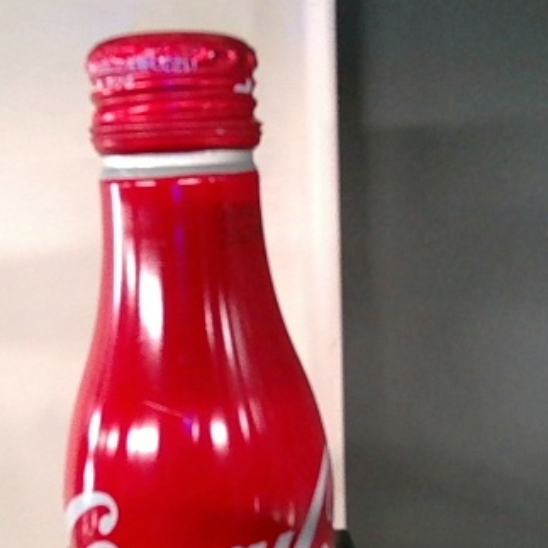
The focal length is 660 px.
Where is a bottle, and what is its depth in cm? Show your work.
Position in the image: (199, 487)
Opposite edges: (80, 387), (309, 387)
Apparent size = 309 - 80 = 229 px
Actual size ~ 3.9 cm
Distance from the camera = focal length * actual size / apparent size = 660 * 3.9 / 229 = 11.2 cm
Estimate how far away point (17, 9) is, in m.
0.210
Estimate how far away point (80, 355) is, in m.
0.233
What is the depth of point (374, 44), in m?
0.198
